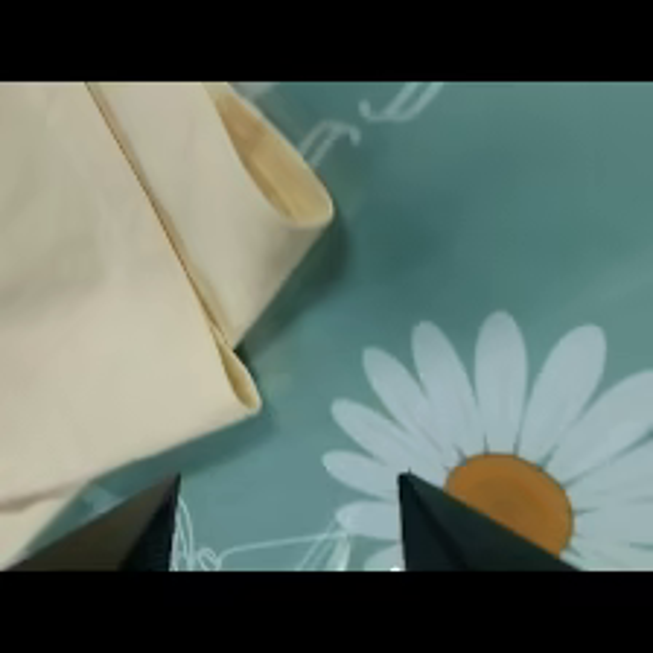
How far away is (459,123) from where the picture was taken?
0.167m

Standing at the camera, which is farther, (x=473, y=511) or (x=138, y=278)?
(x=138, y=278)

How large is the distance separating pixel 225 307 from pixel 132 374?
55 millimetres

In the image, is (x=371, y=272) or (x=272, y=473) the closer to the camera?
(x=371, y=272)

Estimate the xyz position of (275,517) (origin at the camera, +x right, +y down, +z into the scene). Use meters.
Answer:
(-0.003, 0.057, 0.251)

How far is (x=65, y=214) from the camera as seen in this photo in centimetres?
24.4

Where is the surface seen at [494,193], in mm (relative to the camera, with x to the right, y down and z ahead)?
(53, -43, 170)

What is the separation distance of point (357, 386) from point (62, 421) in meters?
0.137

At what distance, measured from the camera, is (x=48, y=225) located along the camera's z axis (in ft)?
0.821

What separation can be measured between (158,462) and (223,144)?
0.133m

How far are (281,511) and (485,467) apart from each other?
8.2 cm

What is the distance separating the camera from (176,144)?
20.9 centimetres

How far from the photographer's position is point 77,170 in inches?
9.18

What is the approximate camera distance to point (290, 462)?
0.237 m

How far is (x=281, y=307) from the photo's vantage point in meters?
0.214

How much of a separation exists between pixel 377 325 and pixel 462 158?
5.3 cm

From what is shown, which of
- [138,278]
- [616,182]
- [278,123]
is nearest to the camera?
[616,182]

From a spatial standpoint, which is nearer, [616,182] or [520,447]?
[616,182]

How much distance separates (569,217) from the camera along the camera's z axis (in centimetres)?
16.3

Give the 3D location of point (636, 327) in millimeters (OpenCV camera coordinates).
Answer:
(87, -9, 165)

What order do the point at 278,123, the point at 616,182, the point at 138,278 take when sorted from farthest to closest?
1. the point at 138,278
2. the point at 278,123
3. the point at 616,182

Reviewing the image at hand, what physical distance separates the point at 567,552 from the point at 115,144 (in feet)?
0.623

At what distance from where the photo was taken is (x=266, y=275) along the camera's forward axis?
207mm
